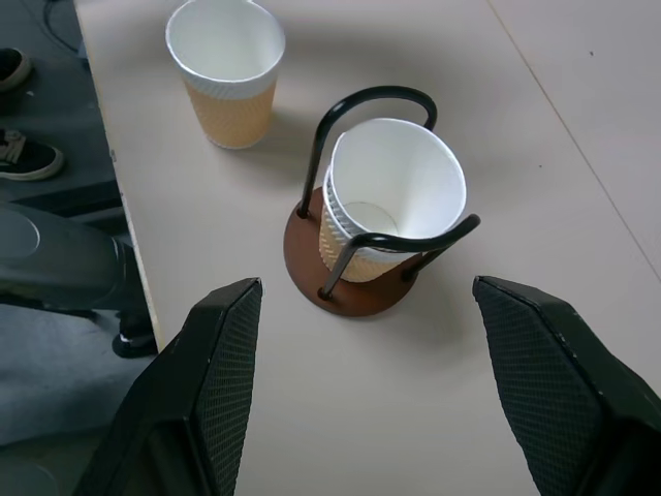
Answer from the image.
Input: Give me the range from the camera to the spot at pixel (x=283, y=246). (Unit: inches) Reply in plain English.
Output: The spot at pixel (x=283, y=246) is at a depth of 12.2 inches.
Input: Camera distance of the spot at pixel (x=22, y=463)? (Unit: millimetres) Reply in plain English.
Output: The spot at pixel (x=22, y=463) has a depth from the camera of 336 millimetres.
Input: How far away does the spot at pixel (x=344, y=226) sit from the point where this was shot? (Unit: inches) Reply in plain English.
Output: Along the camera's viewing axis, the spot at pixel (x=344, y=226) is 8.7 inches out.
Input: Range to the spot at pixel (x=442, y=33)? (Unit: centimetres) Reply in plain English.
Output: From the viewpoint of this photo, the spot at pixel (x=442, y=33) is 41.7 centimetres away.
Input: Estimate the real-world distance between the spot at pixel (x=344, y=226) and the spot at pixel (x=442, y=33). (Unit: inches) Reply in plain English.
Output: The straight-line distance between the spot at pixel (x=344, y=226) and the spot at pixel (x=442, y=33) is 12.1 inches.
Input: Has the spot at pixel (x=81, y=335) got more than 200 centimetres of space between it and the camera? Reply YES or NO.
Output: NO.
